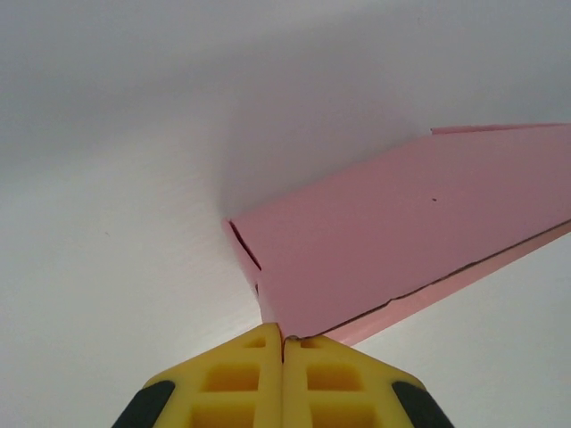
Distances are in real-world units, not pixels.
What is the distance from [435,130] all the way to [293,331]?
8.30 inches

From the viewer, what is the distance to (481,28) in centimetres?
25.0

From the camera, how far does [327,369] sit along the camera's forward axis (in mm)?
71

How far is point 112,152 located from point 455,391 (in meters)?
0.298

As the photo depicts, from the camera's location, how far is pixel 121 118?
0.201 meters

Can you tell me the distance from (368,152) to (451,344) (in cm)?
15.9

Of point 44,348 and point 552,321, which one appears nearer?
point 44,348

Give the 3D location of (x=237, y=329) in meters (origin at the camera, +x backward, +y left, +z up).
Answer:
(-0.229, 0.029, -0.076)

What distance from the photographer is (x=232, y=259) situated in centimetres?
22.3

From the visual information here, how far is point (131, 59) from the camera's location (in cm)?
19.9

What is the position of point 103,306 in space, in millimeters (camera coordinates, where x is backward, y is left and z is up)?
(-208, 108, -55)

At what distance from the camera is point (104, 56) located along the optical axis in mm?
196

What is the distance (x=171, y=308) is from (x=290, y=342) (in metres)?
0.159

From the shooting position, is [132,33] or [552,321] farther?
[552,321]

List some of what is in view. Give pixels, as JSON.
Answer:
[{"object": "paper box", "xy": [401, 232]}]

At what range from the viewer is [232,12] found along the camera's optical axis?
0.209m

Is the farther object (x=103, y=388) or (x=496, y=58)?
(x=496, y=58)

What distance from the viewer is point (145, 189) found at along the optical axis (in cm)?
20.8
